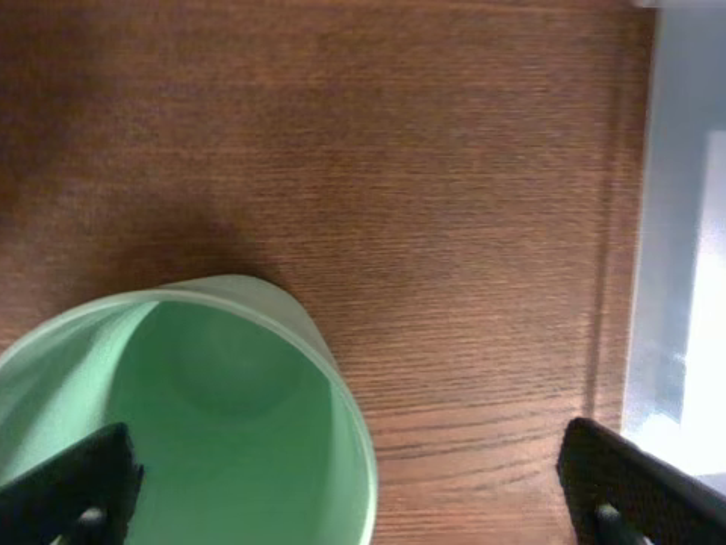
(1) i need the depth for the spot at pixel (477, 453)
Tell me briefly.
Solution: Roughly 183 millimeters from the viewpoint.
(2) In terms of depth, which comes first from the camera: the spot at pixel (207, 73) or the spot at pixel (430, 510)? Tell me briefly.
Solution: The spot at pixel (207, 73) is nearer.
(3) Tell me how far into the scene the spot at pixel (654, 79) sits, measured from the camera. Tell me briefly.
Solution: I'd say 167 millimeters.
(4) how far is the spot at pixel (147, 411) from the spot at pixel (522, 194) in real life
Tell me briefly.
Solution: Estimated: 143 millimeters.
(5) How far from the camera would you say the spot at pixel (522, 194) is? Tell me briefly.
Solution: The depth is 170 millimeters.
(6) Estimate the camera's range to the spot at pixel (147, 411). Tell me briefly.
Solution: About 154 millimeters.
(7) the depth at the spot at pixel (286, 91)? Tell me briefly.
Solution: The spot at pixel (286, 91) sits about 158 millimeters away.
